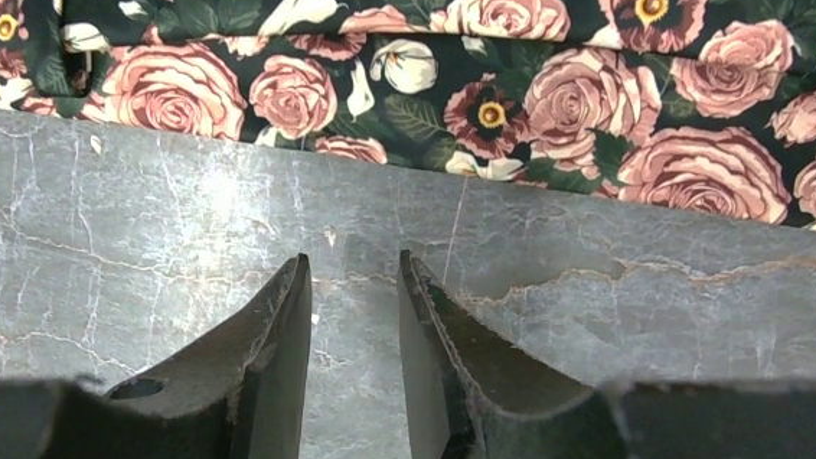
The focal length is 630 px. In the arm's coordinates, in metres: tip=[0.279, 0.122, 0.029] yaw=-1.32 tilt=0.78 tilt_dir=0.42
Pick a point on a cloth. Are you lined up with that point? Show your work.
Cloth: at (624, 42)
Spot straight below the gripper: (366, 252)
Error right in the picture ≈ 0.061 m
Error up in the picture ≈ 0.053 m
Picture right, in the arm's axes = (cos(yaw), sin(yaw)) = (cos(-1.32), sin(-1.32)) = (0.248, -0.969)
Picture up, in the arm's axes = (-sin(yaw), cos(yaw)) = (0.969, 0.248)
Move = error right · picture right + error up · picture up = 0.061 · (0.248, -0.969) + 0.053 · (0.969, 0.248) = (0.066, -0.046) m
New position = tip + move = (0.279, 0.122) + (0.066, -0.046) = (0.345, 0.076) m
Length of the move = √(0.066² + (-0.046)²) = 0.080 m
Lined up (within 0.02 m)? 0.080 ≥ 0.02, so no
